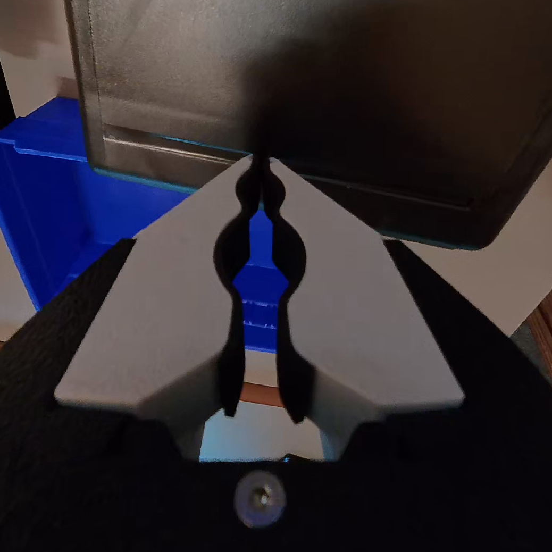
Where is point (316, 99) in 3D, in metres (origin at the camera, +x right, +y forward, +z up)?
(0.013, 0.127, 0.056)

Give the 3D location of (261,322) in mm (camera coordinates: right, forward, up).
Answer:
(-16, 464, -44)

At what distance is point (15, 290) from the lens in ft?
1.950

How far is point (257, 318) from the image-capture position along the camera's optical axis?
46.7 centimetres

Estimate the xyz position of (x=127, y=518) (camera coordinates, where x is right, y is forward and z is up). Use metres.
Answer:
(-0.017, 0.053, -0.027)

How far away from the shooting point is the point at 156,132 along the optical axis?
0.141 metres

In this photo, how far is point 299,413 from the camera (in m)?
0.083

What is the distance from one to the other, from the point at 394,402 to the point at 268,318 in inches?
15.78

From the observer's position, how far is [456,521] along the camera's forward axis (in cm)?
5.4

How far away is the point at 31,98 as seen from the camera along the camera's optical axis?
36.6 centimetres

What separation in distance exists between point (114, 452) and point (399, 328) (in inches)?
1.94

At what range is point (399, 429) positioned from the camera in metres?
0.066

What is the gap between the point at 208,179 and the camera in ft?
0.507

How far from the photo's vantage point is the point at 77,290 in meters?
0.084
